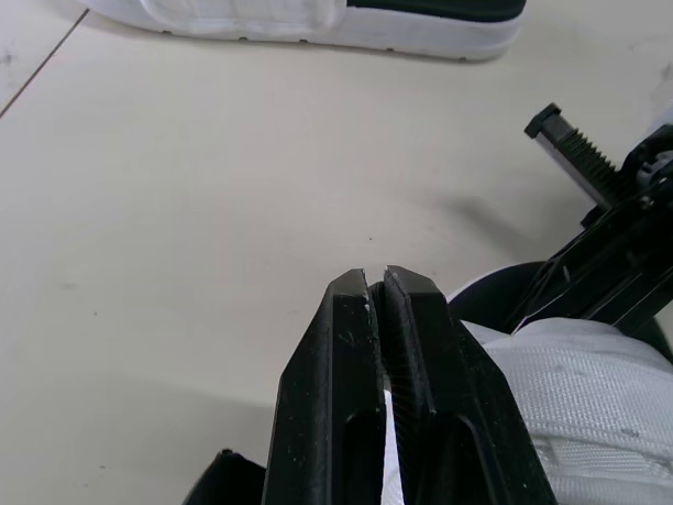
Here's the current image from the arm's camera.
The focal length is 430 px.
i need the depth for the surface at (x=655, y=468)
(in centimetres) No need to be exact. 9 centimetres
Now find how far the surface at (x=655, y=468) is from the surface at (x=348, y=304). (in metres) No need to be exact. 0.07 metres
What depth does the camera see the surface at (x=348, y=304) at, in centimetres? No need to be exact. 8 centimetres
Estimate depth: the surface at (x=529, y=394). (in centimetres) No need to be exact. 9 centimetres
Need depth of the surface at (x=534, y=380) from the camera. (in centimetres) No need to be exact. 9 centimetres
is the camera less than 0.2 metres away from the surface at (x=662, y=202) Yes
